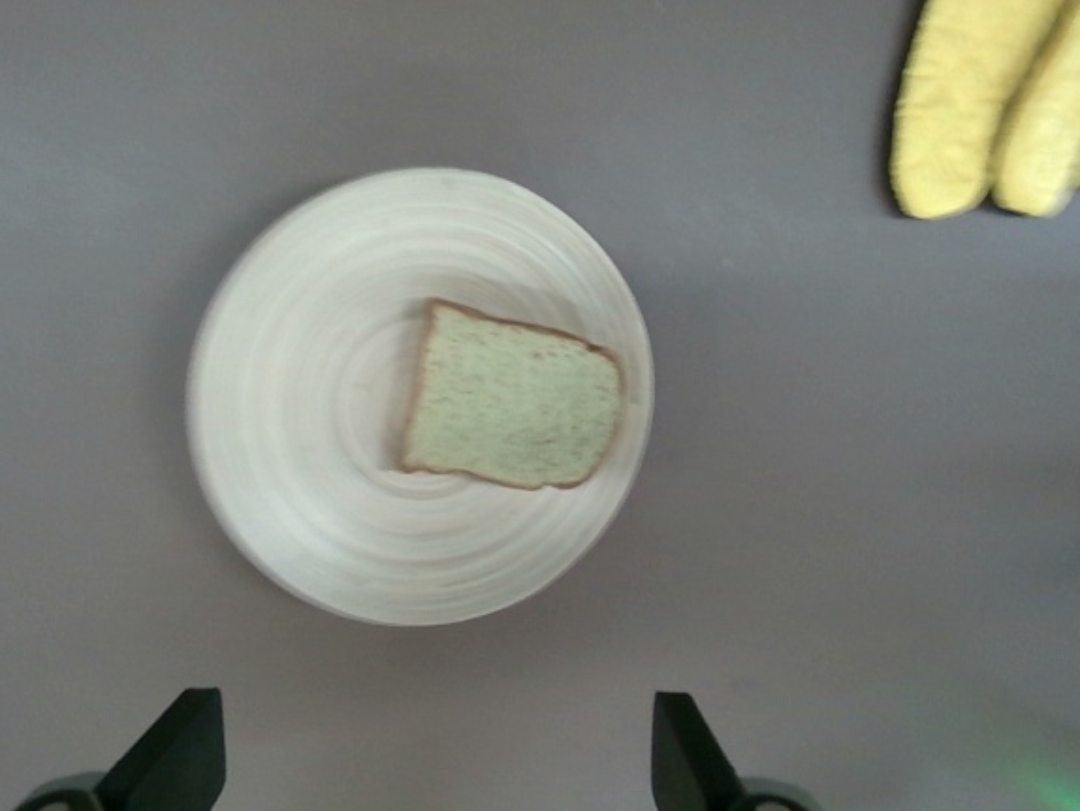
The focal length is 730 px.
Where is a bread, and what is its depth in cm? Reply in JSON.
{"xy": [518, 403], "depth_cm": 48.7}
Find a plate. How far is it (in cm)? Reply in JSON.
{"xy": [309, 337], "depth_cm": 45.4}
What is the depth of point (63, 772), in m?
0.505
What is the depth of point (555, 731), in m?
0.622
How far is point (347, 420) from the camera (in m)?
0.482
